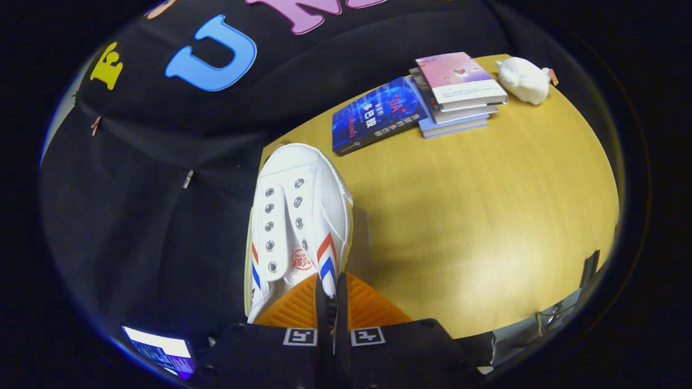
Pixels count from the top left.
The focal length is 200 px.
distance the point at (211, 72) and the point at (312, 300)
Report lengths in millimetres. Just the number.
822
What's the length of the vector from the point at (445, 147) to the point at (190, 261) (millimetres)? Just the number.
1123
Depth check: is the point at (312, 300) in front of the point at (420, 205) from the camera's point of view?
Yes
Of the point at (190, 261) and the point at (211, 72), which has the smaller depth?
point at (211, 72)
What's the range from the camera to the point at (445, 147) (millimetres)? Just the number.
398
